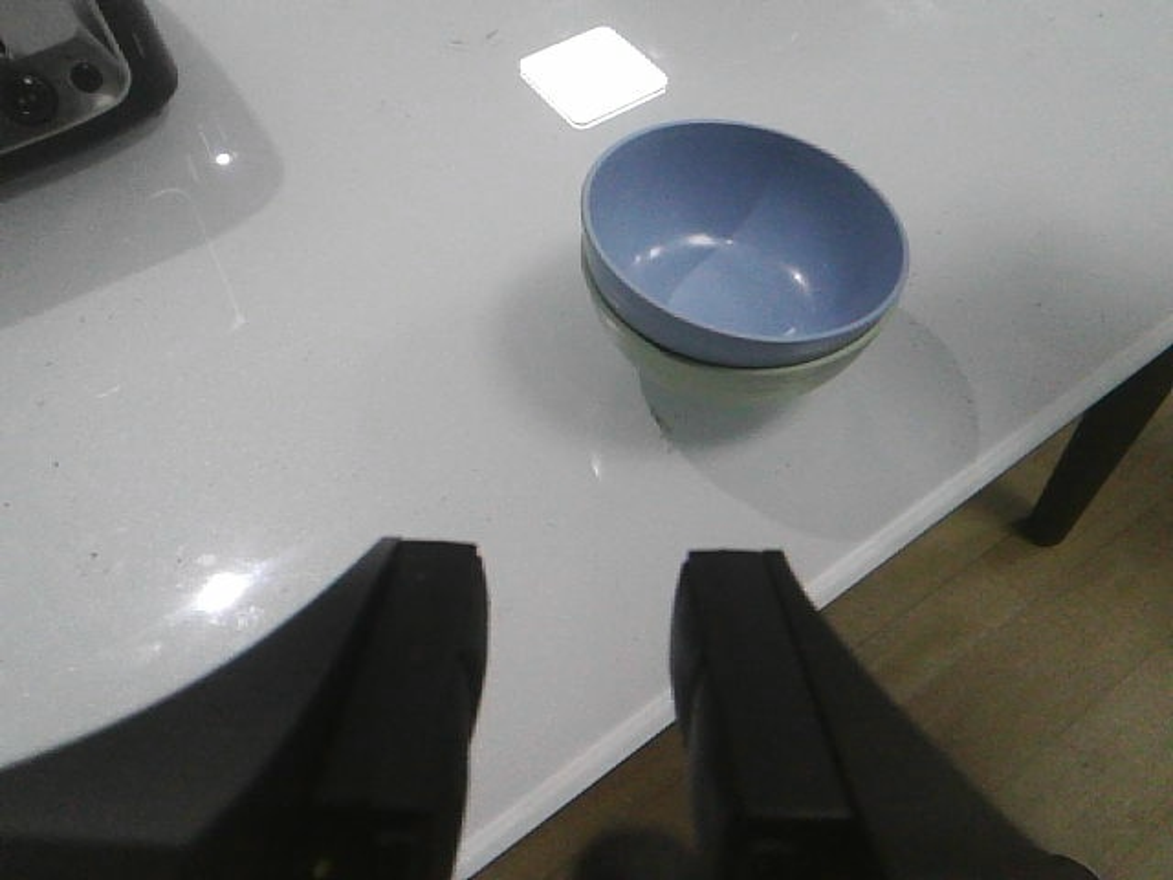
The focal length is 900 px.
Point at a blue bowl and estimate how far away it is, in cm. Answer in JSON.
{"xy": [739, 246], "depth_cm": 42.7}
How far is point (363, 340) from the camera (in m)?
0.427
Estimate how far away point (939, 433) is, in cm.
39.0
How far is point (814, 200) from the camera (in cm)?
41.0
